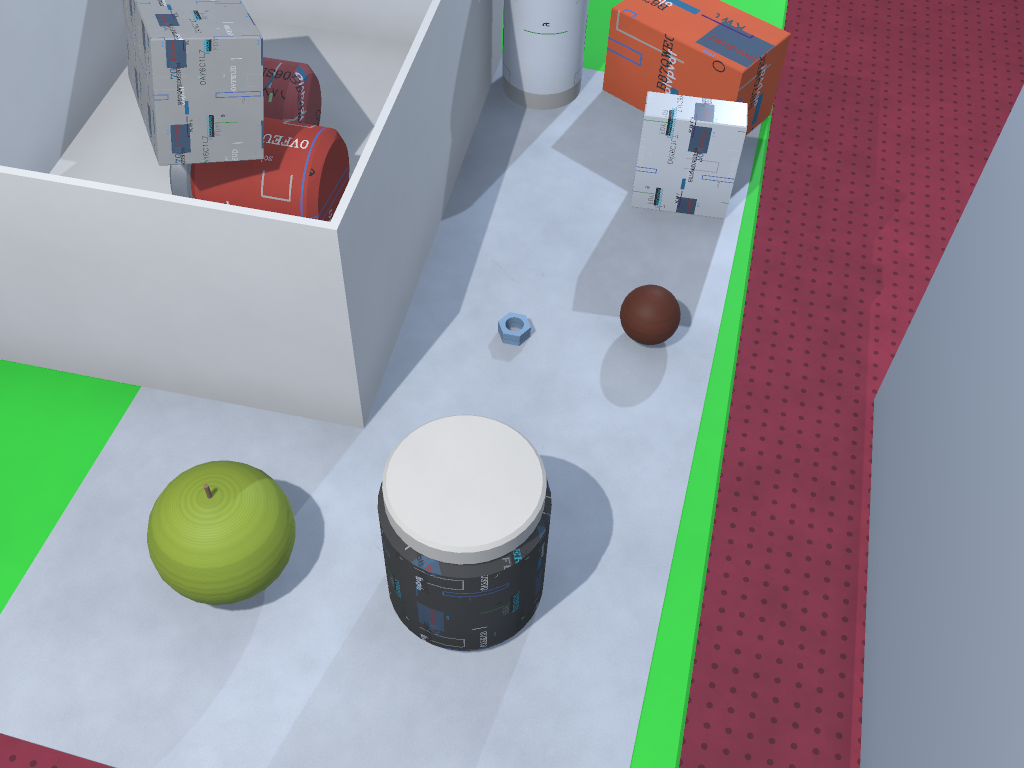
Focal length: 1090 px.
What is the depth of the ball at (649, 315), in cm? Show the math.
Physical size ~ 3.9 cm
Opposite edges: (620, 315), (680, 315)
Size in pixels = 680 - 620 = 60 px
Distance = focal length * physical size / size in pixels = 1090 * 3.9 / 60 = 70.8 cm
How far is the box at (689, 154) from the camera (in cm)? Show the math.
Physical size ~ 8.7 cm
Opposite edges: (682, 212), (697, 97)
Size in pixels = sqrt((697 - 682)**2 + (212 - 97)**2) = 116 px
Distance = focal length * physical size / size in pixels = 1090 * 8.7 / 116 = 81.8 cm
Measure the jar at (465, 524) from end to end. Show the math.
Physical size ~ 12.8 cm
Opposite edges: (465, 415), (465, 650)
Size in pixels = 650 - 415 = 235 px
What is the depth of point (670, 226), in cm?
79.7
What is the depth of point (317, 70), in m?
0.897
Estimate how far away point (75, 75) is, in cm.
82.1
